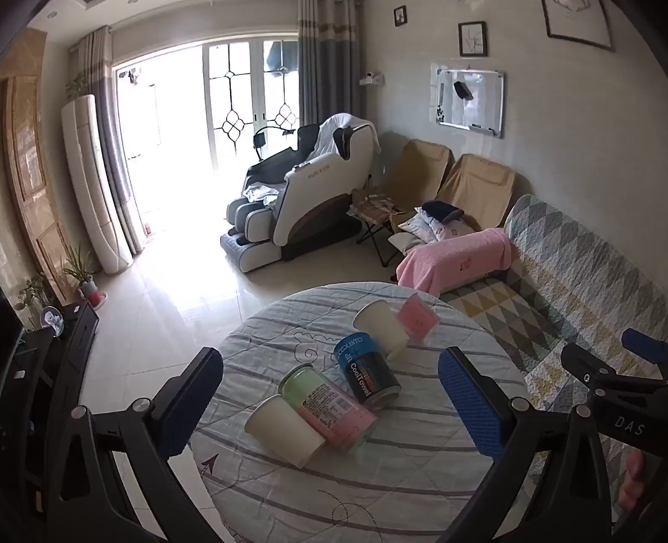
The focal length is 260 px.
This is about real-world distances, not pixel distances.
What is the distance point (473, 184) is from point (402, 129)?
1.00 metres

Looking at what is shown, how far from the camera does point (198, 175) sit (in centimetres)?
249.2

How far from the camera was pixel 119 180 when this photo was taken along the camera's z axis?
1774 mm

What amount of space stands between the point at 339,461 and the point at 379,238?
199.0 centimetres

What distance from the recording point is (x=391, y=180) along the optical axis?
2.13m

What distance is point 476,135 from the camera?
1374 millimetres

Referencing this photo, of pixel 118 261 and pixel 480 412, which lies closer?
pixel 480 412

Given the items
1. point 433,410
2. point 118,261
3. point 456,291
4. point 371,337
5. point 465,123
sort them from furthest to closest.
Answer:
1. point 118,261
2. point 465,123
3. point 456,291
4. point 371,337
5. point 433,410

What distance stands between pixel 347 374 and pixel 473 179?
61.70 inches

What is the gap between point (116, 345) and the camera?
1223 millimetres

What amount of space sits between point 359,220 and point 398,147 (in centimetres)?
79.8

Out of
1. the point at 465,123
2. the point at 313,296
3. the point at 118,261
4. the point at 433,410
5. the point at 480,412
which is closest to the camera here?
the point at 480,412

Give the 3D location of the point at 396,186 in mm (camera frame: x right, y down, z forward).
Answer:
(528, -717, 2078)

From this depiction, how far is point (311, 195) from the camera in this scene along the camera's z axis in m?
1.79

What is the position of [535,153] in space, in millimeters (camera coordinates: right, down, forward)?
(1124, -656, 1015)

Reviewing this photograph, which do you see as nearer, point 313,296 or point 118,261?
point 313,296

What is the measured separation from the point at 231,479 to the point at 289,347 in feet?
0.84

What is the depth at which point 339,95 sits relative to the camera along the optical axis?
90.50 inches

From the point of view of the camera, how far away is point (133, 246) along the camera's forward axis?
2141 millimetres

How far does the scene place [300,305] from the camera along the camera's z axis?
1.790 ft

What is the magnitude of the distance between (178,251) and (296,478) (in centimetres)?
245.8

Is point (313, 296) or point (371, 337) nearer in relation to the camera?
point (371, 337)

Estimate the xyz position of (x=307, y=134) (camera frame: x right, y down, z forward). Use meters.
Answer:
(-0.241, -1.252, 2.150)
